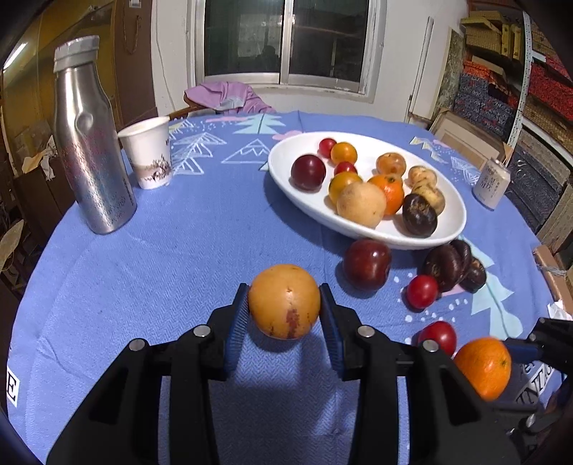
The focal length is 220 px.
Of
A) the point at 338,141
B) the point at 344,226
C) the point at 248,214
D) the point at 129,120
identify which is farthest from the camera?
the point at 129,120

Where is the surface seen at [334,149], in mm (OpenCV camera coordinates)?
(70, -116, 277)

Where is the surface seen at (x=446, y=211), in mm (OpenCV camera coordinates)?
(206, -30, 221)

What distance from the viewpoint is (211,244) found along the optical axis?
7.53 inches

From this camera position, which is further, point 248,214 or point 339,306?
point 248,214

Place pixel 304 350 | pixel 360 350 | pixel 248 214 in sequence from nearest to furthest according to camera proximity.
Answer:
pixel 360 350
pixel 304 350
pixel 248 214

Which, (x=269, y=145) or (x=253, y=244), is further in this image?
(x=269, y=145)

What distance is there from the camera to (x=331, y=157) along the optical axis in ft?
0.943

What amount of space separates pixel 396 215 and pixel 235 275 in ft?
0.599

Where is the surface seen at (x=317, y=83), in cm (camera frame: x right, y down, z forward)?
(22.5, -98.8, 117.4)

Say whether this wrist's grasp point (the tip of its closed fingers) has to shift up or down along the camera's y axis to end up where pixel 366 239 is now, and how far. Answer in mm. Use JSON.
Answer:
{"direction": "up", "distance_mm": 32}

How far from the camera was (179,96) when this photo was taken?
3.388 feet

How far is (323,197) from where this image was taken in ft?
0.773

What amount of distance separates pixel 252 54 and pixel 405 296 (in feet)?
4.928

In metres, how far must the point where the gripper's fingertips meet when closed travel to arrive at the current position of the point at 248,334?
0.039

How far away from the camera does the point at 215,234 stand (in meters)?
0.200

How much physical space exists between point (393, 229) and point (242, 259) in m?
0.150

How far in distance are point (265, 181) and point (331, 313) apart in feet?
0.686

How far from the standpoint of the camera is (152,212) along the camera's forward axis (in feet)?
0.722

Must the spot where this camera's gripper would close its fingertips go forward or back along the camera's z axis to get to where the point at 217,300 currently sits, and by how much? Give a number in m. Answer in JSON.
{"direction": "forward", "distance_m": 0.021}

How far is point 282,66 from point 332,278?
1412 millimetres

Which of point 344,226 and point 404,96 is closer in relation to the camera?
point 344,226

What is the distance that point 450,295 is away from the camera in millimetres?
161

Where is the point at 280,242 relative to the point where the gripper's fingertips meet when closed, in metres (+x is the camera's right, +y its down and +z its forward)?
(-0.002, -0.029, 0.067)

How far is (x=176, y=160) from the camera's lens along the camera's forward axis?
12.14 inches

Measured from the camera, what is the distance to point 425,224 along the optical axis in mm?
182

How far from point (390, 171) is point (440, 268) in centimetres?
15.9
